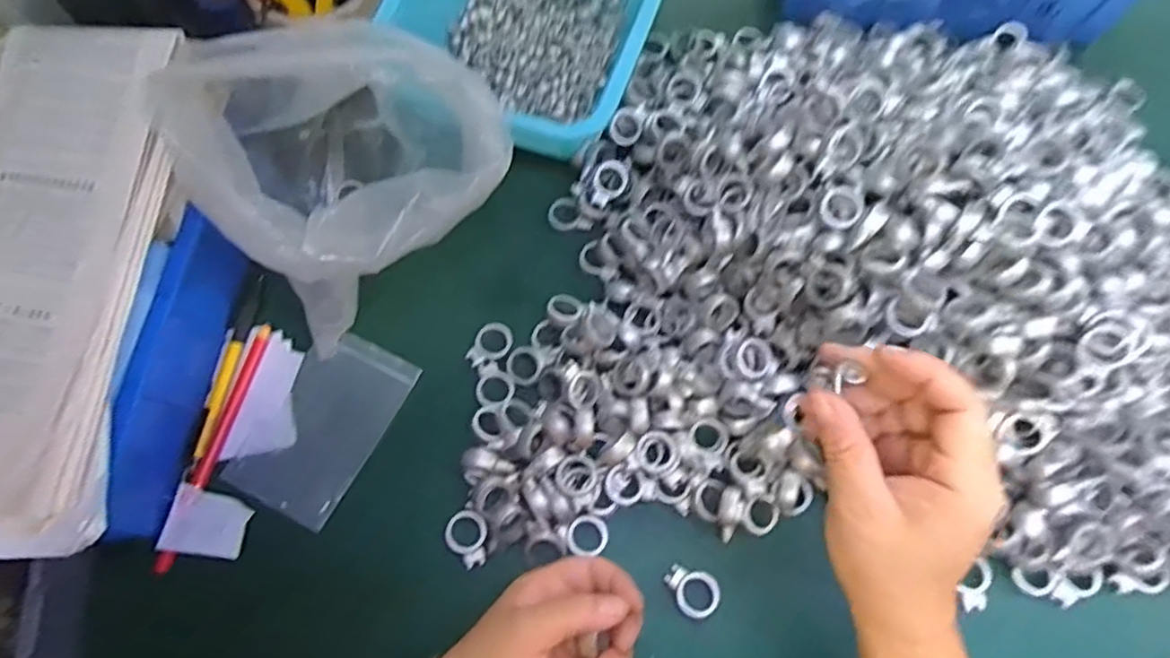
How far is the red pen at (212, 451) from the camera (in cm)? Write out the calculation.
Edges: (265, 324), (157, 574)
Actual span across the line of sight ≈ 18.8 cm
Span in the image = √((265 - 157)² + (574 - 324)²) = 272 px
Focal length ≈ 660 px
Distance from the camera = focal length · actual span / span in the image = 660 · 18.8 / 272 = 45.6 cm
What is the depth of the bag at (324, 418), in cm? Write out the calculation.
Edges: (374, 344), (265, 507)
Actual span across the line of sight ≈ 13.8 cm
Span in the image = √((374 - 265)² + (507 - 344)²) = 196 px
Distance from the camera = focal length · actual span / span in the image = 660 · 13.8 / 196 = 46.5 cm
